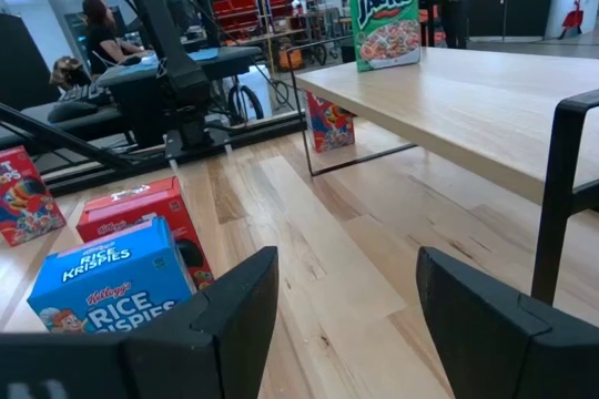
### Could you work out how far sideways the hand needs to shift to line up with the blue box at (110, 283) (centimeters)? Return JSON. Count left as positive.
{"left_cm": 12.9}

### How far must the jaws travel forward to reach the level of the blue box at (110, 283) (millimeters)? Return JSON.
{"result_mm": 78}

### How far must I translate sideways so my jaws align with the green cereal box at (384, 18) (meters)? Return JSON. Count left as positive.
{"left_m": -0.069}

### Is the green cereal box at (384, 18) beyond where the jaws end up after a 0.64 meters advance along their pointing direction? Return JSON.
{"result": false}

